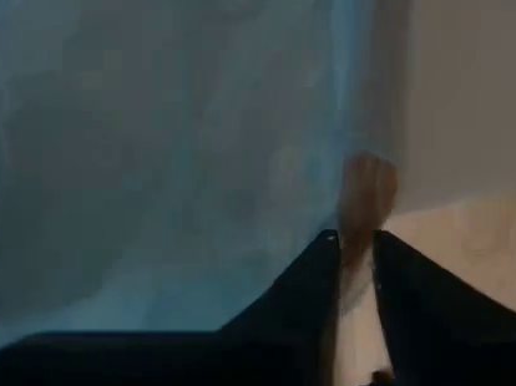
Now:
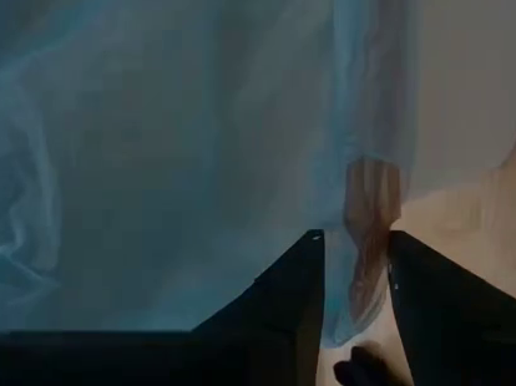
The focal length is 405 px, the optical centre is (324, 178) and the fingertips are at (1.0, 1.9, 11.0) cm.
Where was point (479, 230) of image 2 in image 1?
[507, 253]
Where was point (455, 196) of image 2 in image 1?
[479, 212]
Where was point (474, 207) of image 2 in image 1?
[502, 227]
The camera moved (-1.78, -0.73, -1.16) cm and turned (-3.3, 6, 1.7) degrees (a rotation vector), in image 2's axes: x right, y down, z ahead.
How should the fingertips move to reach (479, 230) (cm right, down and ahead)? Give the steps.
Match in image 1: (507, 253)
Lens distortion: small, but the point shifts too little to triangulate reliably
Depth ≈ 29.4 cm
Right of the camera = (x - centre x) * depth / focal length = (479 - 324) * 29.4 / 405 = 11.3 cm
Down from the camera = (y - centre y) * depth / focal length = (230 - 178) * 29.4 / 405 = 3.8 cm
Offset = (right, down, depth) - fingertips = (11.3, 3.8, 29.4) - (1.0, 1.9, 11.0) = (10.3, 1.9, 18.4) cm
Between the fingers? no
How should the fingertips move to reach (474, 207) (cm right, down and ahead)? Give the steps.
Match in image 1: (502, 227)
Lens distortion: small
Without the rotation = (502, 227) rotated by (3.3, -6, -1.7) degrees = (454, 198)
Parallax in x = 454 - 474 = -20 px
Pixels from centre = 454 - 324 = 130 px
Depth = (focal length * move right - pixels from centre * move ahead) / parallax = (405 * (-1.78) - 130 * (-1.16)) / (-20) = (-720.9 - (-150.8)) / (-20) = -570.1 / (-20) = 28.5 cm
Right of the camera = (x - centre x) * depth / focal length = (474 - 324) * 28.5 / 405 = 10.6 cm
Down from the camera = (y - centre y) * depth / focal length = (207 - 178) * 28.5 / 405 = 2.0 cm
Offset = (right, down, depth) - fingertips = (10.6, 2.0, 28.5) - (1.0, 1.9, 11.0) = (9.6, 0.1, 17.5) cm
Between the fingers? no
